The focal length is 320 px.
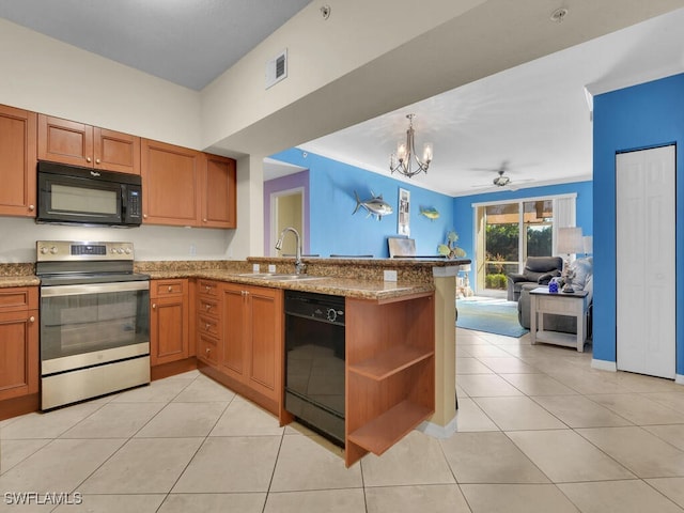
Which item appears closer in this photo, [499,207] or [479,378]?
[479,378]

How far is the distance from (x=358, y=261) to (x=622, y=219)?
2.57 metres

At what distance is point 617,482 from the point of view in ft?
4.97

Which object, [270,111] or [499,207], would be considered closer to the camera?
[270,111]

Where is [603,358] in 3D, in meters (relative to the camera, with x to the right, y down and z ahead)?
(2.48, 0.97, 3.02)

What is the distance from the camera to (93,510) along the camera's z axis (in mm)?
1363

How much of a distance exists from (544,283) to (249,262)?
17.3 feet

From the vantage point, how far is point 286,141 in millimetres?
3039

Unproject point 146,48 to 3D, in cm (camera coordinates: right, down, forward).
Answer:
(-159, -170, 260)

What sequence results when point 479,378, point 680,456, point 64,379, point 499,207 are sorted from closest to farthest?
point 680,456, point 64,379, point 479,378, point 499,207

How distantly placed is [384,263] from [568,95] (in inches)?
120

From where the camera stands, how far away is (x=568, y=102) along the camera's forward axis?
3.54m

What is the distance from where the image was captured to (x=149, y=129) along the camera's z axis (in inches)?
118

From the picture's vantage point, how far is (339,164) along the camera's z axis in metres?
5.42

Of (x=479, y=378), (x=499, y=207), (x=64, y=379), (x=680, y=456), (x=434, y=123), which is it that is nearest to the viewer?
(x=680, y=456)

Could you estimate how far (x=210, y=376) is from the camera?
2.89 m

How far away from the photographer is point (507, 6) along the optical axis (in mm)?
1372

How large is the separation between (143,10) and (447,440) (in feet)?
11.3

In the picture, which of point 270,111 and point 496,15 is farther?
point 270,111

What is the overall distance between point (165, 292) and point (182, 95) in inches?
78.4

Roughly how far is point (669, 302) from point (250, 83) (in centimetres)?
404

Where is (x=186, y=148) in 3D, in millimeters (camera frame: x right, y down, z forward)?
(-1575, -1099, 3219)

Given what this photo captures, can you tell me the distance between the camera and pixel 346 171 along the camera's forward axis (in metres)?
5.55
